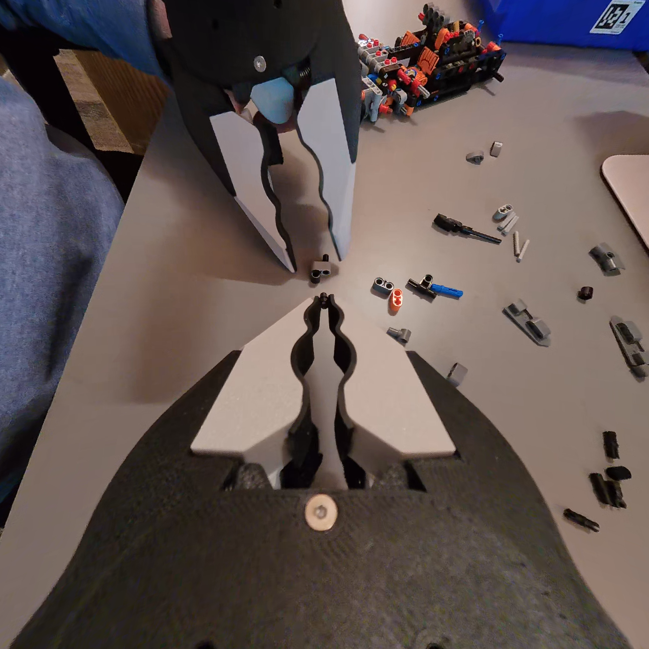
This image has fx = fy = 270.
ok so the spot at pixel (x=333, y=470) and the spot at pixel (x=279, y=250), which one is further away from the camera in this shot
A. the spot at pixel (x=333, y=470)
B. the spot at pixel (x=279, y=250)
B. the spot at pixel (x=279, y=250)
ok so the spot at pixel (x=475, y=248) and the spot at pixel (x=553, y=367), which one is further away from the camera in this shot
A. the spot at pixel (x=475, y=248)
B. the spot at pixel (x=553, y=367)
A. the spot at pixel (x=475, y=248)
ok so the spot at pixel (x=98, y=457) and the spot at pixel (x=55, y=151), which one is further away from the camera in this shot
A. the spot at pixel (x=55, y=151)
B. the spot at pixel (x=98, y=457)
A. the spot at pixel (x=55, y=151)
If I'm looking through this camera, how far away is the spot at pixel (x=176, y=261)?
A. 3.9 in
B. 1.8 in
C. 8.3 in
C. 8.3 in
